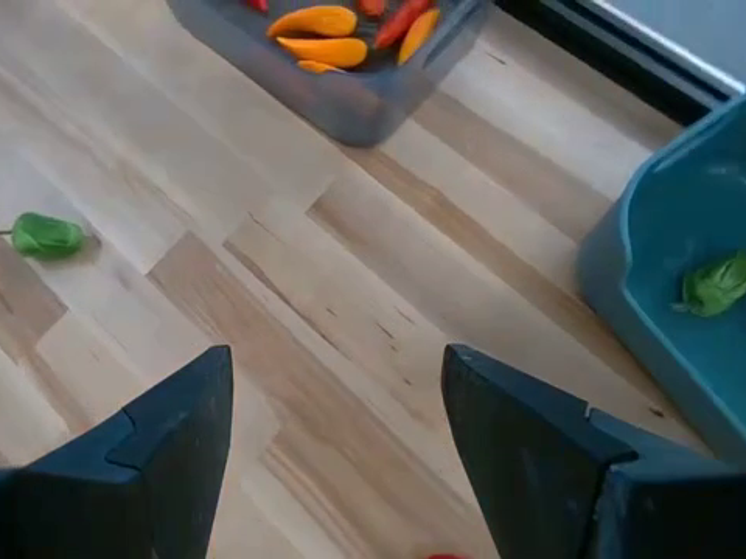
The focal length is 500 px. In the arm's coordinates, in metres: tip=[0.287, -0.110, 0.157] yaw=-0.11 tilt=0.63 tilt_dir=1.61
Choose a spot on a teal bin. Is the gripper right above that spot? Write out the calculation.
Teal bin: pixel (664, 233)
Going straight down, the gripper lands at: (355, 395)
Gap right in the image ≈ 0.170 m
Gap up in the image ≈ 0.085 m
Image right, in the arm's axes = (cos(yaw), sin(yaw)) = (cos(-0.11), sin(-0.11)) = (0.994, -0.110)
Image up, in the arm's axes = (-sin(yaw), cos(yaw)) = (0.110, 0.994)
Move = gap right × image right + gap up × image up = 0.170 × (0.994, -0.110) + 0.085 × (0.110, 0.994) = (0.178, 0.066) m
Target = tip + move = (0.287, -0.110) + (0.178, 0.066) = (0.465, -0.044) m
Distance to move = √(0.178² + 0.066²) = 0.190 m
Lined up (within 0.02 m)? 0.190 ≥ 0.02, so no
